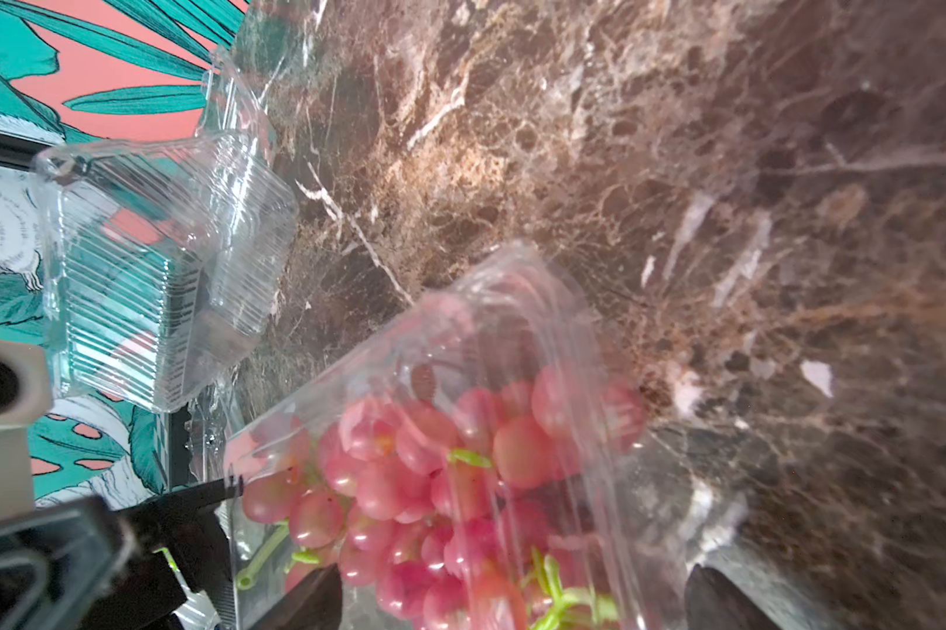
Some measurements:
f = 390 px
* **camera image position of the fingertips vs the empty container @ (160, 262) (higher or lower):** Lower.
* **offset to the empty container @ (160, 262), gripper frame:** 19.1 cm to the left, 3.8 cm up, 14.9 cm forward.
